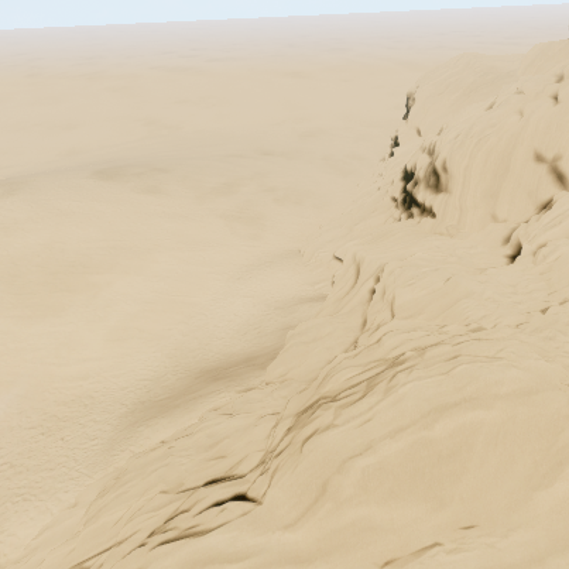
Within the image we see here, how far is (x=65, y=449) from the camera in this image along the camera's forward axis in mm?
27350

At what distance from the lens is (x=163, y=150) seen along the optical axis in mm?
81904

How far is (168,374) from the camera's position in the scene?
31.7 m

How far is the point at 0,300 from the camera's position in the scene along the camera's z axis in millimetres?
36050

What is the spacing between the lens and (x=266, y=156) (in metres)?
73.0

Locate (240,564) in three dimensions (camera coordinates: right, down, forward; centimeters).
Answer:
(-108, 732, 1185)

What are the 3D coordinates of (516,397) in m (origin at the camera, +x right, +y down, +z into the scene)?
(6.03, 2.93, 10.99)

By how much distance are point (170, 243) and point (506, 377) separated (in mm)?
36669

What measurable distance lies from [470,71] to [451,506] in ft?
167

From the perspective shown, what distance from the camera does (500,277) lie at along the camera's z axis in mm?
18696

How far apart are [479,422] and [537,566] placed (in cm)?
390

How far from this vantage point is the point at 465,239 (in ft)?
84.8

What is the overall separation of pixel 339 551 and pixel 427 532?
7.76ft

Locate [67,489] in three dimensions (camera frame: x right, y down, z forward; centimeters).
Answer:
(-1115, 1072, 2490)

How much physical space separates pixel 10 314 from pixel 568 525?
120 ft

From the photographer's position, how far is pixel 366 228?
40611mm

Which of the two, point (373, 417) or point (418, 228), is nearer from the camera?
point (373, 417)

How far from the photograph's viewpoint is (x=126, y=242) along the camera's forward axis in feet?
140

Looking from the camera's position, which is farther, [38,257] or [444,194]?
[38,257]

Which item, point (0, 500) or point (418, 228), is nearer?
point (0, 500)

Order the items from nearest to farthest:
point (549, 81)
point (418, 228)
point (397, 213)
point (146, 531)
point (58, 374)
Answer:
point (146, 531) < point (549, 81) < point (418, 228) < point (58, 374) < point (397, 213)

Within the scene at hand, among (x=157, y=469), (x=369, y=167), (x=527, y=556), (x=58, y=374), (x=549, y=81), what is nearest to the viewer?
(x=527, y=556)

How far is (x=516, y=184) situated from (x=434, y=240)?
5570 millimetres
